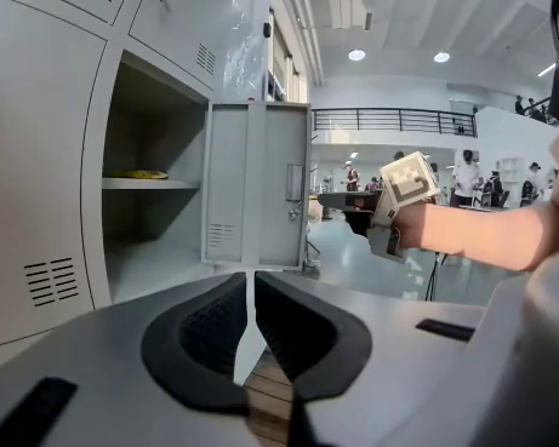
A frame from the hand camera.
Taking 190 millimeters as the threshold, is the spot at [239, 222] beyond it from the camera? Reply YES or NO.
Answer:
YES
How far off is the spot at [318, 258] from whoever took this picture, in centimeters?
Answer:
About 237.6 centimeters from the camera.
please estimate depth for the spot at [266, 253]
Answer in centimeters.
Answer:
Roughly 47.2 centimeters.
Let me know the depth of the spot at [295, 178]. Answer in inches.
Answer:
It's about 17.1 inches away.
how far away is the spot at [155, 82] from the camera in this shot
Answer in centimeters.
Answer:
Maybe 23.9 centimeters.
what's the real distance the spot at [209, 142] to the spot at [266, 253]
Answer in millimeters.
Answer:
About 315 millimeters apart.
